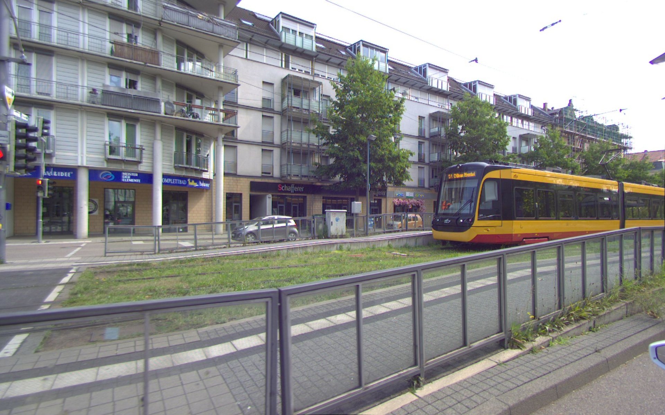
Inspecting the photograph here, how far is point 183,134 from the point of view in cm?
2320

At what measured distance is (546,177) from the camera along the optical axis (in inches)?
600

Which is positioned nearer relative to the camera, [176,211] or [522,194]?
[522,194]

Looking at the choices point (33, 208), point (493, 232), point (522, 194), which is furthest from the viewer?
point (33, 208)

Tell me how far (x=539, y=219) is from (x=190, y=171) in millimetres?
21229

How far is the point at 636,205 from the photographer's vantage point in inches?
821

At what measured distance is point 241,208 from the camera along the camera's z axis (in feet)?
90.8

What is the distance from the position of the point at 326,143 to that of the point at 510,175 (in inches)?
682

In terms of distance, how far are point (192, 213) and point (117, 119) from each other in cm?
803

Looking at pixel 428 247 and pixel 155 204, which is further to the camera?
pixel 155 204

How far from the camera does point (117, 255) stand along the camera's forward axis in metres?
10.3

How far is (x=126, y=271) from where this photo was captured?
7732mm

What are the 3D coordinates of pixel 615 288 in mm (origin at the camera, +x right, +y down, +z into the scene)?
(4018, 1087, 4880)

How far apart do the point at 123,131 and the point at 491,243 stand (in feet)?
68.9

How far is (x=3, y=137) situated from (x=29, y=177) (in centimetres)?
1502

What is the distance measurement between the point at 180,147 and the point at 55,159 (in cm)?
684

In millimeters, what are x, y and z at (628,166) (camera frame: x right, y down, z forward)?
(52305, -7414, 60722)

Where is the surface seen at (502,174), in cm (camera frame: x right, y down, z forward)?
(666, -135, 1355)

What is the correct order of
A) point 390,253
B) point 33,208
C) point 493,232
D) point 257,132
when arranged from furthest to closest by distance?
point 257,132
point 33,208
point 493,232
point 390,253

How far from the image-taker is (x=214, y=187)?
1045 inches

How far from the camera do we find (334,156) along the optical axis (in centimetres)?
2659

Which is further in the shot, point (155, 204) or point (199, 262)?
point (155, 204)

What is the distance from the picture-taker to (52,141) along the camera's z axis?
59.2ft
